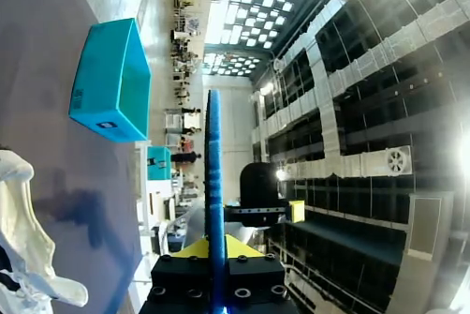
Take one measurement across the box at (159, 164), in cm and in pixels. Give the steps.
Actual span ≈ 27.3 cm
Edge pixels: (158, 146), (160, 179)
Span in the image = √((160 - 158)² + (179 - 146)²) = 33 px
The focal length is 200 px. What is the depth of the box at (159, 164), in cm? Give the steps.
Distance from the camera = focal length × actual span / span in the image = 200 × 27.3 / 33 = 165.5 cm
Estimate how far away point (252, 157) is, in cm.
768.8
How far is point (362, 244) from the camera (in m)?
3.495
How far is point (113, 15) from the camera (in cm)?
182.1
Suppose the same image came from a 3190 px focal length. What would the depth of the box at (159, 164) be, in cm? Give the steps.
Distance from the camera = focal length × actual span / span in the image = 3190 × 27.3 / 33 = 2639.0 cm
